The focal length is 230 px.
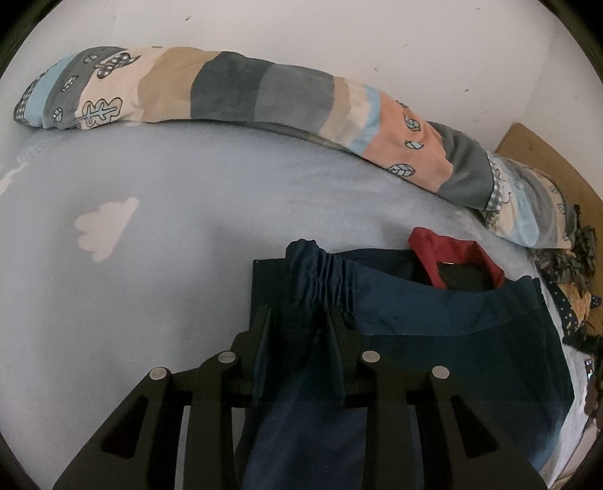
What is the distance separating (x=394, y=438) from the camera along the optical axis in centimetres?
4.0

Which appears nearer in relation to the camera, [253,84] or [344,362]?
[344,362]

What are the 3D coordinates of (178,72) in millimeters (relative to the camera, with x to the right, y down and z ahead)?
(-206, -308, 264)

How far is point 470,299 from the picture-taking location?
0.203 m

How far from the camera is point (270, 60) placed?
61.9 cm

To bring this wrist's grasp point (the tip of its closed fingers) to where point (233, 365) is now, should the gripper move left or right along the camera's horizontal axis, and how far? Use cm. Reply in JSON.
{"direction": "left", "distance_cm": 2.2}

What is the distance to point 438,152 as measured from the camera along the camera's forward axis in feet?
1.191

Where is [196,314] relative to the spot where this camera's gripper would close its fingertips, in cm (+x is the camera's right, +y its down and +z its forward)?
(-7.3, 0.9, 1.9)

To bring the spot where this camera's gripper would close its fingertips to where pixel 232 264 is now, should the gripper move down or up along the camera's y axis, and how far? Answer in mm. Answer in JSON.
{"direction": "up", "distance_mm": 26}

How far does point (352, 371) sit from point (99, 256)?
0.210 m

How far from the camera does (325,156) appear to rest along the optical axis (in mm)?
369

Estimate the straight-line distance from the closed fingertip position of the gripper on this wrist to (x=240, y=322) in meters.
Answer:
0.051

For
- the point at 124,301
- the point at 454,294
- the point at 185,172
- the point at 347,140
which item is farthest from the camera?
the point at 347,140

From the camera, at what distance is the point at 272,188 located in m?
0.269

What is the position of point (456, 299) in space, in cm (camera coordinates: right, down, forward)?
(16.2, 4.8, 19.7)

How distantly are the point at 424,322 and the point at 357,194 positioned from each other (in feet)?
0.661

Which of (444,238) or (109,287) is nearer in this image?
(109,287)

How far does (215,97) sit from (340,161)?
0.237m

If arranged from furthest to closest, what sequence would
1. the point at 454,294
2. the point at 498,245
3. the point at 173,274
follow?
the point at 498,245 → the point at 454,294 → the point at 173,274

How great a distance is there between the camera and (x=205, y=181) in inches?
9.65

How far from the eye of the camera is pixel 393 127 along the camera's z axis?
34.2 cm

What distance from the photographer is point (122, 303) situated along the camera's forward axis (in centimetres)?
13.3

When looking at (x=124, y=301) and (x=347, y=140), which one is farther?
(x=347, y=140)

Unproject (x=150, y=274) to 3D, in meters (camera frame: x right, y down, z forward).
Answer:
(-0.117, 0.017, 0.156)

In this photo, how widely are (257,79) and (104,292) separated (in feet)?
1.149

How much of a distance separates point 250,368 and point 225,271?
0.393 ft

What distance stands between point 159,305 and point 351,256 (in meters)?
0.174
